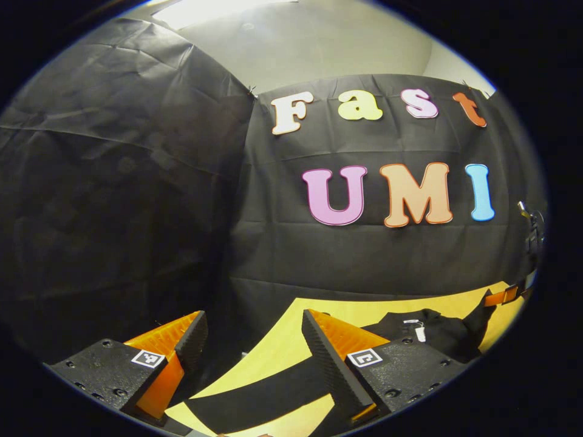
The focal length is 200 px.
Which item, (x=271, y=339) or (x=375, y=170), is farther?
(x=375, y=170)

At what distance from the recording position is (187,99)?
0.475 meters

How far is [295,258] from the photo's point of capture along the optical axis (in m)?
0.919

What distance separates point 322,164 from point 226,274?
2.612 ft

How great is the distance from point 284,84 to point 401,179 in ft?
3.382

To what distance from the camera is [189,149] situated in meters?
0.537

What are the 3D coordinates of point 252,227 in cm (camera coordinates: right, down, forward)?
(-19.7, 5.5, 97.0)

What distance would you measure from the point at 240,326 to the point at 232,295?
0.865 ft

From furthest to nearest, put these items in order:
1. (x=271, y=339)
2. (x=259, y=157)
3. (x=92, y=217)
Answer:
(x=259, y=157)
(x=271, y=339)
(x=92, y=217)

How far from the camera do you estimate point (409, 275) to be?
2.318ft

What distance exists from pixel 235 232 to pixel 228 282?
311 millimetres

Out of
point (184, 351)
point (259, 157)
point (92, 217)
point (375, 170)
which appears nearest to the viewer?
point (184, 351)

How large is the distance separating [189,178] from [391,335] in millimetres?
825

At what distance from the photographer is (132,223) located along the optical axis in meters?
0.333

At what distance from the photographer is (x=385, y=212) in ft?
2.487

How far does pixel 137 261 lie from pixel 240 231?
0.635 meters

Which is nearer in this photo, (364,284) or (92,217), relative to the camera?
(92,217)

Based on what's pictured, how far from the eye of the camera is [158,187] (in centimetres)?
41.6

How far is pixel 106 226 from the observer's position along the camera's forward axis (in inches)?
10.21

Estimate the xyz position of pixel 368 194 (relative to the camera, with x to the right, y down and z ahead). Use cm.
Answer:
(33.9, -11.7, 79.0)

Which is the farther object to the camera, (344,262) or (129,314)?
(344,262)

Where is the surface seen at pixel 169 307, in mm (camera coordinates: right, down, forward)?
(-365, 321, 450)

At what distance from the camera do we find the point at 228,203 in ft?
2.874
